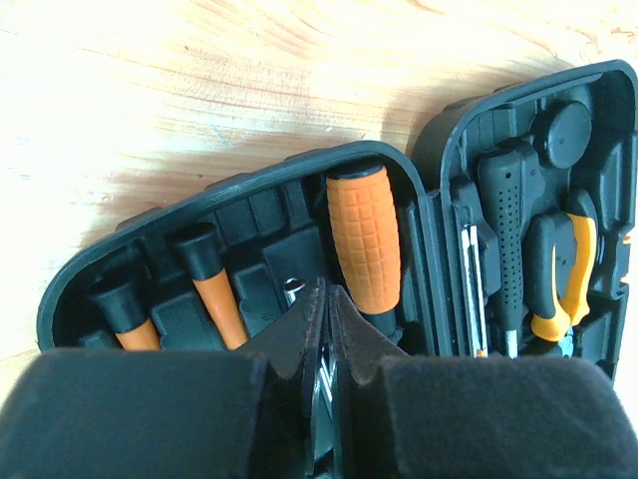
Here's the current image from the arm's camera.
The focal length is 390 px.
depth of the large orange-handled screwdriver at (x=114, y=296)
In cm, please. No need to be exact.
12 centimetres.
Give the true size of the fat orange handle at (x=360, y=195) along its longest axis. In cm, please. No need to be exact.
6 centimetres.
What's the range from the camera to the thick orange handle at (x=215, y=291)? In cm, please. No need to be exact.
13 centimetres.
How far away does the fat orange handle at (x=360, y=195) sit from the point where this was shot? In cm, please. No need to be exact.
14 centimetres.
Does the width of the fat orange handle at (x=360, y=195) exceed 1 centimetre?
Yes.
